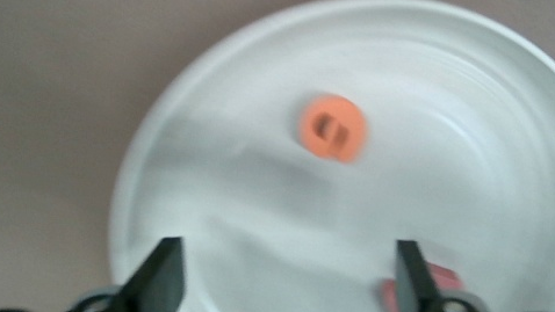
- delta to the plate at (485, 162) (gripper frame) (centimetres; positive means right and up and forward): (8.0, 2.8, 2.7)
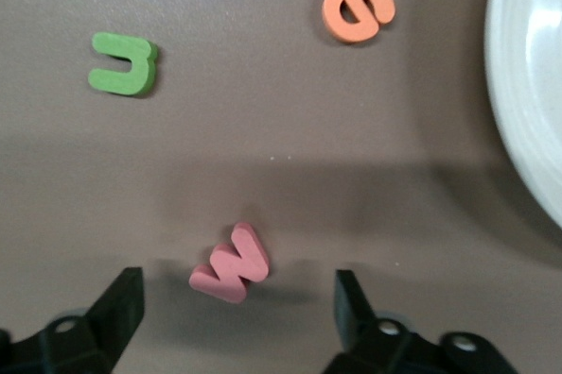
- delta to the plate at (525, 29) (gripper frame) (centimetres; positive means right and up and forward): (10.7, 10.7, -1.8)
